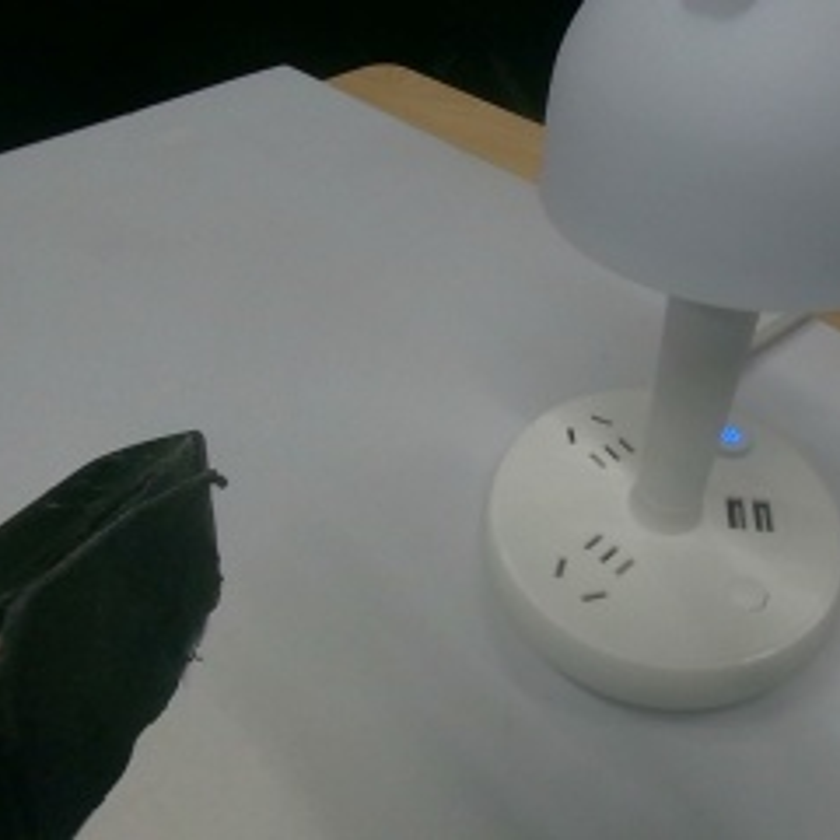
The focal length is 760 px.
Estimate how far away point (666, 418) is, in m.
0.21
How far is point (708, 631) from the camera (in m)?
0.22
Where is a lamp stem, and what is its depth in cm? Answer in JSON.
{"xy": [705, 330], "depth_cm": 18.7}
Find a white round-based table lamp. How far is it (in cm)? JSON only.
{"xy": [768, 145], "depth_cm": 12.6}
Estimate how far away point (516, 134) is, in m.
0.53
